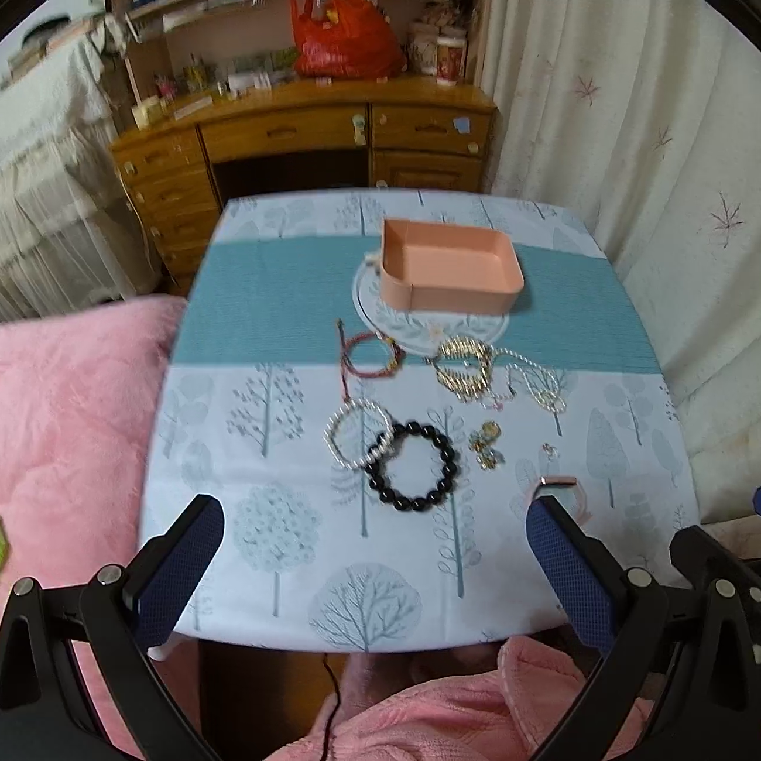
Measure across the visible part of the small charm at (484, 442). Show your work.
Physical size: about 4.8 cm
Edge pixels: (483, 422), (487, 469)
Size in pixels = sqrt((487 - 483)^2 + (469 - 422)^2) = 47 px
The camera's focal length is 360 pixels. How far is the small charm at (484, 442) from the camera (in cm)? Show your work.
Distance from the camera = focal length * physical size / size in pixels = 360 * 4.8 / 47 = 36.8 cm
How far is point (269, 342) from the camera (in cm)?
41.0
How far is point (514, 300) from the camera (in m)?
0.41
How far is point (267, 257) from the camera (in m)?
0.48
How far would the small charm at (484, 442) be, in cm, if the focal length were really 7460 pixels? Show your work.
Distance from the camera = focal length * physical size / size in pixels = 7460 * 4.8 / 47 = 761.9 cm
